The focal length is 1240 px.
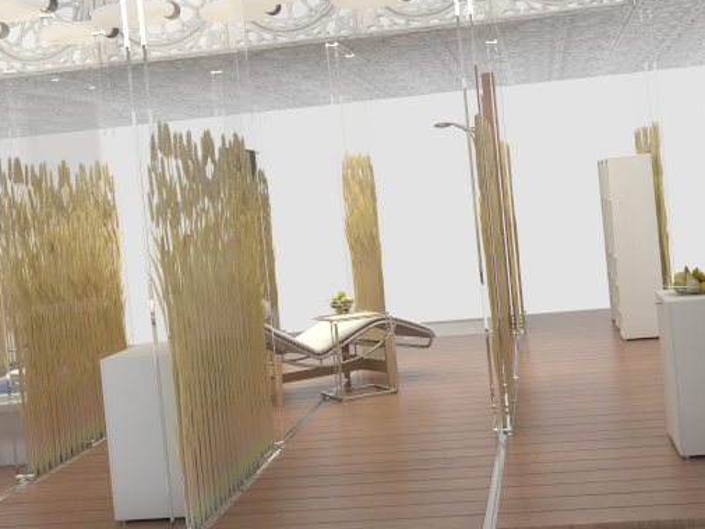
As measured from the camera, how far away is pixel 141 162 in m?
5.04

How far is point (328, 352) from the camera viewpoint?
9.04 m

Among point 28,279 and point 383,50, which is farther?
point 383,50

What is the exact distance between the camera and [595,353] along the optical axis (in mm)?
9377

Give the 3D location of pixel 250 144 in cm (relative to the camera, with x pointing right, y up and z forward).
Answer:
(-55, 65, 667)

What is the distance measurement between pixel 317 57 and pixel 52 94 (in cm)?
553

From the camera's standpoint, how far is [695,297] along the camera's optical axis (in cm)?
572

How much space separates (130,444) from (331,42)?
662 centimetres

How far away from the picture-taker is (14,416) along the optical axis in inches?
259

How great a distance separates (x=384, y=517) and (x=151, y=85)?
2.02 metres

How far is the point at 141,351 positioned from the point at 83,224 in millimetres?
2106

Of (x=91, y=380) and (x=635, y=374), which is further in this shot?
(x=635, y=374)

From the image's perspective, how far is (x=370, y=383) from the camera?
8959 mm

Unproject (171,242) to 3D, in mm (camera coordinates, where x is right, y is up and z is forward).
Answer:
(-750, 93, 5116)

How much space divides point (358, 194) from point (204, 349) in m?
5.05

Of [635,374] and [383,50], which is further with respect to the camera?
[383,50]

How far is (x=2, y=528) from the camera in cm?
562

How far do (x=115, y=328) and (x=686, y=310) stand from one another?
3826 millimetres

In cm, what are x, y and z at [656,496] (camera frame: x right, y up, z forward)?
(125, -95, 512)

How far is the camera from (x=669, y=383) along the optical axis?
5.94 meters

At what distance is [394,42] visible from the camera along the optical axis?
11.9 m

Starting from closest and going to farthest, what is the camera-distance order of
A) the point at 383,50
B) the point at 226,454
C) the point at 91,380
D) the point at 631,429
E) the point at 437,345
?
1. the point at 226,454
2. the point at 631,429
3. the point at 91,380
4. the point at 437,345
5. the point at 383,50

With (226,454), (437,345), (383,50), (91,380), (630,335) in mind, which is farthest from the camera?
(383,50)
